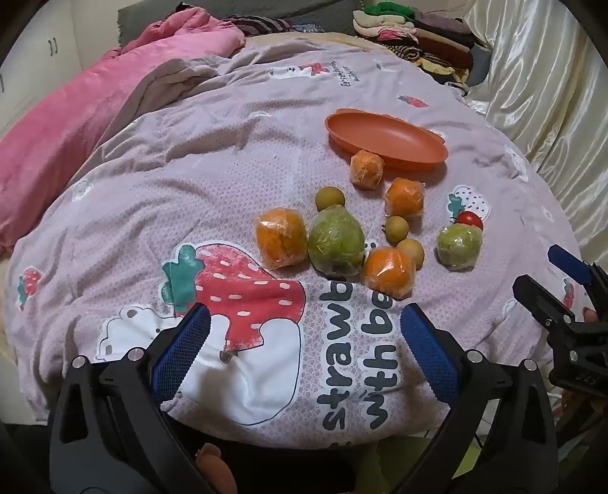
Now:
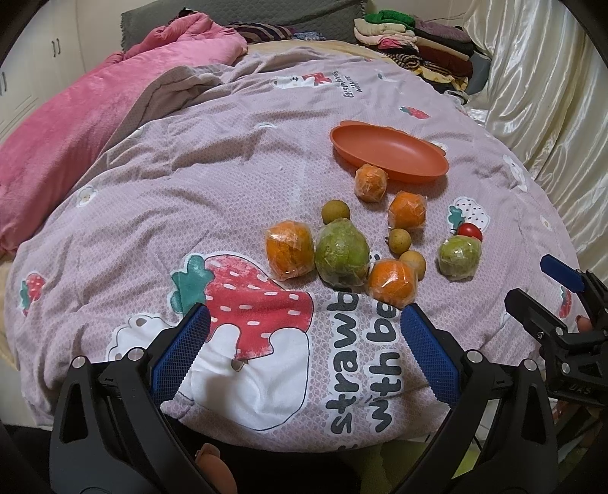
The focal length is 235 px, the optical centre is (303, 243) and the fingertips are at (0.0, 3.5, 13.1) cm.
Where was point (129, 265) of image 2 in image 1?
[121, 257]
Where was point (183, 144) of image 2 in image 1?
[177, 135]
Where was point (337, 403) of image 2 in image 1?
[329, 398]
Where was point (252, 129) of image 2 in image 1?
[246, 118]
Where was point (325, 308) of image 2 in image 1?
[318, 298]
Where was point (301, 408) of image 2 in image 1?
[291, 403]
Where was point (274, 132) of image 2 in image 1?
[268, 121]
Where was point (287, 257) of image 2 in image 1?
[277, 245]
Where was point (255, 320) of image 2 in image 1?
[246, 310]
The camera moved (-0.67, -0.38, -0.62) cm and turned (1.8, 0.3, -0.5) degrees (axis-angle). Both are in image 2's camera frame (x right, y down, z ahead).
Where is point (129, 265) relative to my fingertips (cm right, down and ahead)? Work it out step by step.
Match in image 1: (121, 257)
Lens distortion: too large to triangulate
Estimated depth ≈ 16.1 cm
Right of the camera ≈ -15.1 cm
Down from the camera ≈ 2.0 cm
From the fingertips = (right, down, depth) - fingertips = (-15.1, 2.0, 16.1) - (0.0, 3.5, 13.1) = (-15.1, -1.5, 3.0) cm
Is that point where the fingertips would close? no
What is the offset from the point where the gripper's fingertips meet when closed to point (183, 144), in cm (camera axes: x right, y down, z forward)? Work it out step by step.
Match in image 1: (177, 135)
Lens distortion: too large to triangulate
Estimated depth ≈ 24.8 cm
Right of the camera ≈ -15.1 cm
Down from the camera ≈ -12.5 cm
From the fingertips = (right, down, depth) - fingertips = (-15.1, -12.5, 24.8) - (0.0, 3.5, 13.1) = (-15.1, -16.0, 11.7) cm
Is that point where the fingertips would close? no
